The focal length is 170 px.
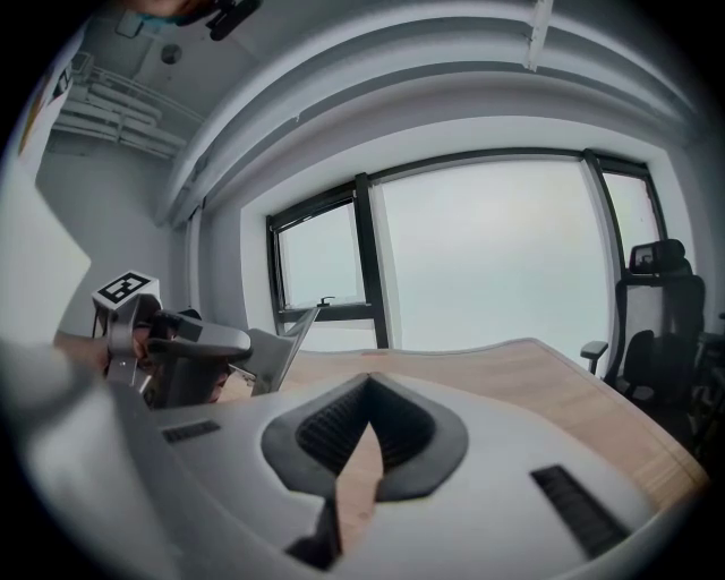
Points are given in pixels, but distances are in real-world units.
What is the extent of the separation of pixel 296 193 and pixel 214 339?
128.0cm

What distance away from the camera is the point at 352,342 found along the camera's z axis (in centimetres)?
117.1

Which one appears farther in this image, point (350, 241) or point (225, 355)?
point (350, 241)

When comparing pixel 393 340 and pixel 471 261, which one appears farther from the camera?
pixel 393 340

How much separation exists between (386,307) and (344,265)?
41.9 centimetres

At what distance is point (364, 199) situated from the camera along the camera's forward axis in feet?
3.342

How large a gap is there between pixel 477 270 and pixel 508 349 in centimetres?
51.3

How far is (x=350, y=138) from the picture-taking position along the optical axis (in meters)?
0.765

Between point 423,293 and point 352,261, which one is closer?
point 423,293

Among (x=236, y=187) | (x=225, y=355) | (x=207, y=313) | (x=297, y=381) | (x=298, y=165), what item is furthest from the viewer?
(x=207, y=313)

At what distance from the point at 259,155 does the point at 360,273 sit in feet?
3.632

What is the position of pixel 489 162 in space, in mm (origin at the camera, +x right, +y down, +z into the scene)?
(786, -788, 803)

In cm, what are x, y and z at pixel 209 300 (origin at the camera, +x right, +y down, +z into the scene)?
(-156.8, 14.4, 134.9)

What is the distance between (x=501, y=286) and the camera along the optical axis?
83.6 centimetres

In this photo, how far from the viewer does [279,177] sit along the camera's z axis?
3.117 feet

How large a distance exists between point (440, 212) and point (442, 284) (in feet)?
1.450

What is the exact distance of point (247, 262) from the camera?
1.144 meters

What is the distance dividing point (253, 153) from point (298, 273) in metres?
0.955

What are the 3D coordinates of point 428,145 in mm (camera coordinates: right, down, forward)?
(357, -806, 783)

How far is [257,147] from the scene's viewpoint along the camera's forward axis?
32.53 inches

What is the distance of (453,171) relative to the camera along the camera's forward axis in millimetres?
896

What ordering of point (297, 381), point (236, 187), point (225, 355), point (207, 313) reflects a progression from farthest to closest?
point (207, 313) → point (236, 187) → point (297, 381) → point (225, 355)

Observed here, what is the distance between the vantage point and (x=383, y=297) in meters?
1.003
